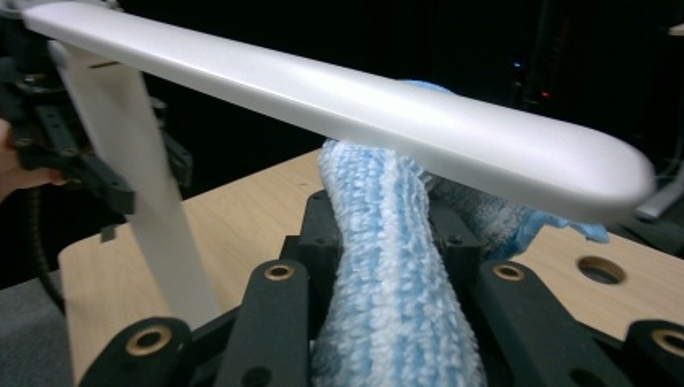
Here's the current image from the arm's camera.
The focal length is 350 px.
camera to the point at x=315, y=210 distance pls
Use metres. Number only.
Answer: 0.089
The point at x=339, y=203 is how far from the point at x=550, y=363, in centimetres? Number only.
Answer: 5.1
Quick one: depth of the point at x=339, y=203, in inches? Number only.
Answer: 3.3
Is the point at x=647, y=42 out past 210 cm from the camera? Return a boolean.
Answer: false
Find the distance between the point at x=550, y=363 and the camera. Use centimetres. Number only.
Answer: 5.0
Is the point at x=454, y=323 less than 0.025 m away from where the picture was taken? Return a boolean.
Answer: false
